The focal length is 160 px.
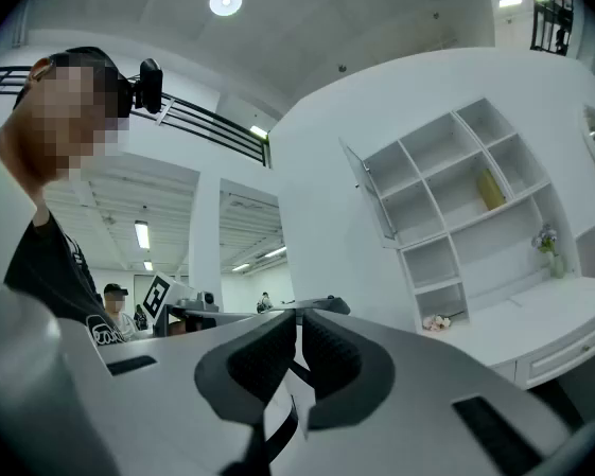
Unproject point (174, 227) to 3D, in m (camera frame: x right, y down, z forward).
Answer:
(-2.332, -0.174, 2.597)

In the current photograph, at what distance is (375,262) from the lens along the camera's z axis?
1167mm

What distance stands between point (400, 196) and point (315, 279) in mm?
1056

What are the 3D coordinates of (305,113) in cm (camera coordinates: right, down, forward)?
(11.8, -172.6, 186.6)

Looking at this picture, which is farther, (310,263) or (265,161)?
(265,161)

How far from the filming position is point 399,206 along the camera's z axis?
40.80 inches

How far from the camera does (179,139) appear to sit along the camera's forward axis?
49.21 inches

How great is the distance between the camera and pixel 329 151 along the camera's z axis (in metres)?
1.543

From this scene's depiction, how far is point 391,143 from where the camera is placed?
0.855m

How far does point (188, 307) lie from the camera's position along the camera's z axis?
0.597 ft

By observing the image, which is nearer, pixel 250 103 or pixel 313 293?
pixel 313 293

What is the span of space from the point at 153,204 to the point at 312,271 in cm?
250.7

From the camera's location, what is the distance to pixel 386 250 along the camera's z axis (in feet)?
3.664

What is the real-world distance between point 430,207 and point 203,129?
2.722m

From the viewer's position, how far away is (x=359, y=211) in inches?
50.83

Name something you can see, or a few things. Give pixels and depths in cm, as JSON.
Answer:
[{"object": "tilted panel", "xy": [368, 190], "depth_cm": 77.3}]

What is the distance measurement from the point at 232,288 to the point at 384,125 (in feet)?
21.153

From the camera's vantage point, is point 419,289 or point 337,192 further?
point 337,192
